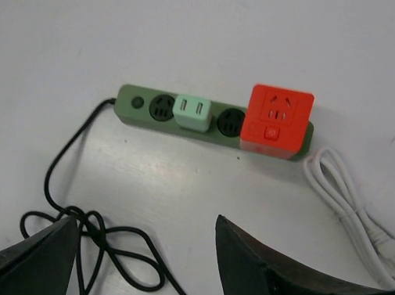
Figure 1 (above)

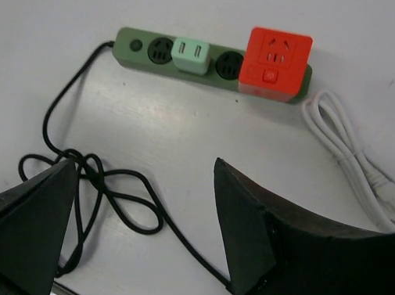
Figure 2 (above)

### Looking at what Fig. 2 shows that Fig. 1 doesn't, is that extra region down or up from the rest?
down

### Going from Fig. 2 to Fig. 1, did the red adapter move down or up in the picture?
down

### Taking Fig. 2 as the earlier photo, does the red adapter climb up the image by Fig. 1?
no

